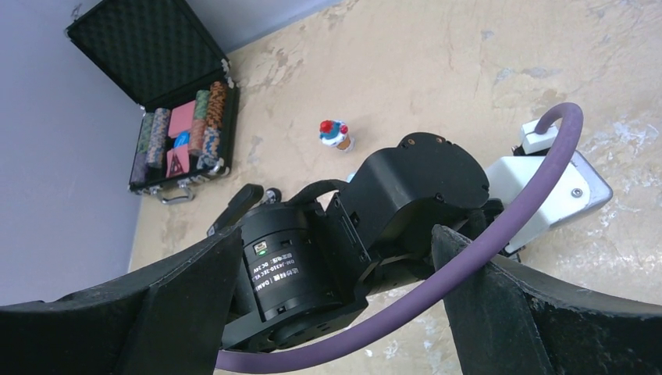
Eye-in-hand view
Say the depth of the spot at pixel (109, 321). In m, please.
0.064
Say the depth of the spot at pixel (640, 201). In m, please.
0.330
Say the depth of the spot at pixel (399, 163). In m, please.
0.171
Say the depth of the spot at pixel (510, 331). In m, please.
0.079
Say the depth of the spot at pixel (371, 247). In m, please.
0.188
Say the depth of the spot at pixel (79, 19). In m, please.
0.661
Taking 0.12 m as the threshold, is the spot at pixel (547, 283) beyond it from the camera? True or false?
false
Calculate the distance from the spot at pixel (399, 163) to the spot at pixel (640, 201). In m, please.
0.313
